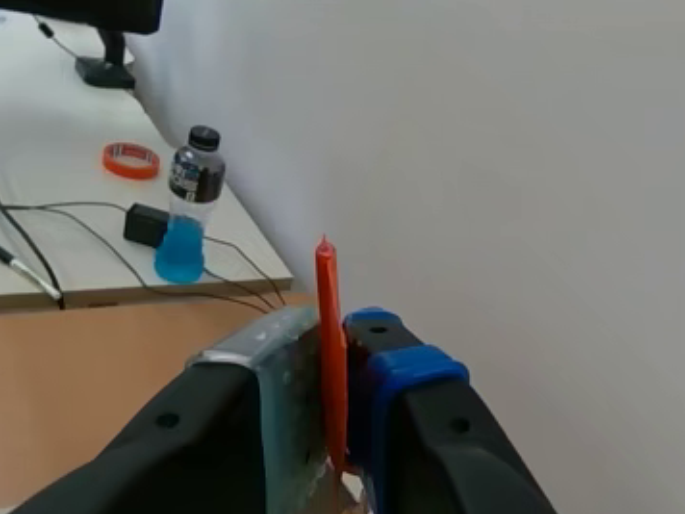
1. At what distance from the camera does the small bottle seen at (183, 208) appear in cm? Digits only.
104.2
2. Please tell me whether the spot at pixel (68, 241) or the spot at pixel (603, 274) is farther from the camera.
spot at pixel (68, 241)
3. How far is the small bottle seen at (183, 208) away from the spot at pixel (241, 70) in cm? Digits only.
37.4
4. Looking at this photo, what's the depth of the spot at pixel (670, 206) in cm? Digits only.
65.0
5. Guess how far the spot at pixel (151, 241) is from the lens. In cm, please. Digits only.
112.1
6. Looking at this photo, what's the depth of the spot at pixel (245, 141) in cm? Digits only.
132.1
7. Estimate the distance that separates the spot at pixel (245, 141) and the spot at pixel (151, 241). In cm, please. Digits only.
28.7
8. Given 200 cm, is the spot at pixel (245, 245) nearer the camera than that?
yes
